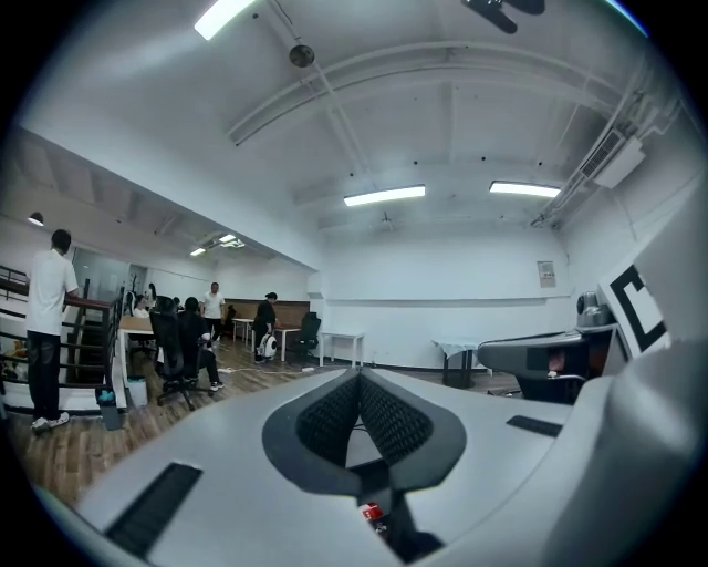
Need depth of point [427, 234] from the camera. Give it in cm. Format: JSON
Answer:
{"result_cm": 362.8}
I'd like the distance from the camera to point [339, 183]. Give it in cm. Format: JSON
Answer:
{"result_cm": 307.2}
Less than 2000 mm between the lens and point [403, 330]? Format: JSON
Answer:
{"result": false}
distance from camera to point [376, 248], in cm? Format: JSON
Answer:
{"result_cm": 400.2}
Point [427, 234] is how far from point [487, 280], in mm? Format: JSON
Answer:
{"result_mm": 1688}
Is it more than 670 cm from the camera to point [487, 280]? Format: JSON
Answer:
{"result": false}
